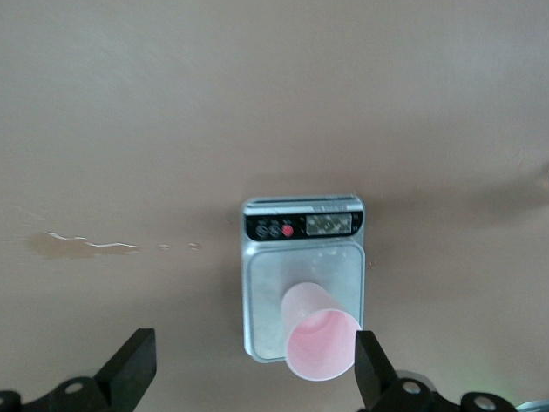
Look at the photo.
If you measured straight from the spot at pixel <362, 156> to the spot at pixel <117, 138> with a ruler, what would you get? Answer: 0.277 metres
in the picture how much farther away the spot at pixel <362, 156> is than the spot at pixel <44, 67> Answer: 0.074 metres
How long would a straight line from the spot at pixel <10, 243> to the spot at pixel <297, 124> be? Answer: 0.339 metres
